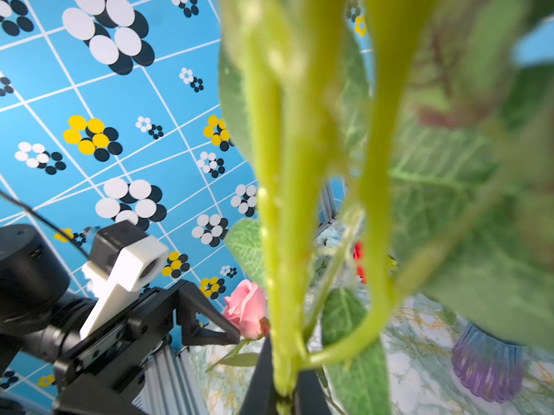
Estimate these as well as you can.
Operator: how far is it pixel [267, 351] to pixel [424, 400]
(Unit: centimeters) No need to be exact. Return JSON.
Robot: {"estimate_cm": 59}
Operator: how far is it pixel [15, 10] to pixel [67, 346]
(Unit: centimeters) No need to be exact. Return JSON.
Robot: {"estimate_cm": 52}
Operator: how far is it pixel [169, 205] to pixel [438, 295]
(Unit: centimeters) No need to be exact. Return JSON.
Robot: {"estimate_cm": 66}
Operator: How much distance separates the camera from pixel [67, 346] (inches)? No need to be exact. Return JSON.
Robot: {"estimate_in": 8}
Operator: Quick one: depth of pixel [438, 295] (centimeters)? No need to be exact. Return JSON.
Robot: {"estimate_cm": 6}
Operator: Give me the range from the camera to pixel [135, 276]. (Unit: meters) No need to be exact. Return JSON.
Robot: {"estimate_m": 0.18}
